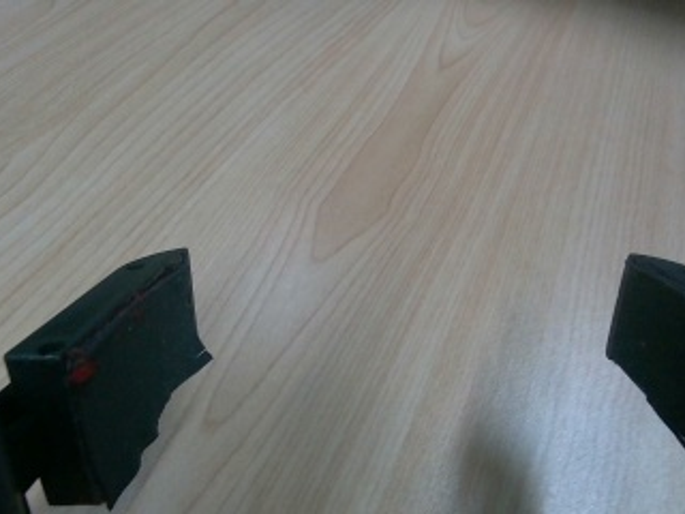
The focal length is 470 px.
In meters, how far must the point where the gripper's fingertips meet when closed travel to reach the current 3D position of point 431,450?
0.043

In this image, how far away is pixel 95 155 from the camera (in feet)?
0.612

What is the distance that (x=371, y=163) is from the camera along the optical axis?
182mm

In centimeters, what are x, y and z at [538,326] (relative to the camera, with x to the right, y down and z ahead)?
(5.9, 2.1, 13.8)

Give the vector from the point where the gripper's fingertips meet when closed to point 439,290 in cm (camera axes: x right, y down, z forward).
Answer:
(1.7, 0.3, 3.3)

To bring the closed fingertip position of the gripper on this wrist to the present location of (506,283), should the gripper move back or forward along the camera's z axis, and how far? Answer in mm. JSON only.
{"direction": "forward", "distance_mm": 34}

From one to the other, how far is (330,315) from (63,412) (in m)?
0.086

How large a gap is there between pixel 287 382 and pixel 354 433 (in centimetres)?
2.3

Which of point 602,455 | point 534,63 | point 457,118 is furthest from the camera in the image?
point 534,63

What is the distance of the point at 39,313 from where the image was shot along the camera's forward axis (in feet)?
0.469

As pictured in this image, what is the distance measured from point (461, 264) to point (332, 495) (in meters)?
0.080

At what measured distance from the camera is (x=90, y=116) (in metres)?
0.202

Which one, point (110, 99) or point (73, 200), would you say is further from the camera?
point (110, 99)

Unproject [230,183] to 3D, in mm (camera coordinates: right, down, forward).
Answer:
(-42, -28, 176)

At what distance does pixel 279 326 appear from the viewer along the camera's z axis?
13.9cm

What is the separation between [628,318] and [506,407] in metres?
0.048

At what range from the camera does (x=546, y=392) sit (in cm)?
12.5

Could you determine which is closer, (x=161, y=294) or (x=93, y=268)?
(x=161, y=294)

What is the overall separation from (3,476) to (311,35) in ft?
0.772

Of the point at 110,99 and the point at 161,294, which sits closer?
the point at 161,294

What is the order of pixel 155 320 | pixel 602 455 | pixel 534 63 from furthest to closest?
pixel 534 63, pixel 602 455, pixel 155 320

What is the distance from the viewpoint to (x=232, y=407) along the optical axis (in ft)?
0.409

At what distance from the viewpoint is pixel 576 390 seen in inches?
4.94

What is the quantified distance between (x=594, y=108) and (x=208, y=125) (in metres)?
0.169

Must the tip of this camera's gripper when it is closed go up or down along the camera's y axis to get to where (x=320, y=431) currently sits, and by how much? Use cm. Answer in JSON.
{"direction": "down", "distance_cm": 3.8}

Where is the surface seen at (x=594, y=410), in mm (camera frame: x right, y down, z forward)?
(68, 41, 122)

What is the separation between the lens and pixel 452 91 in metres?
0.211
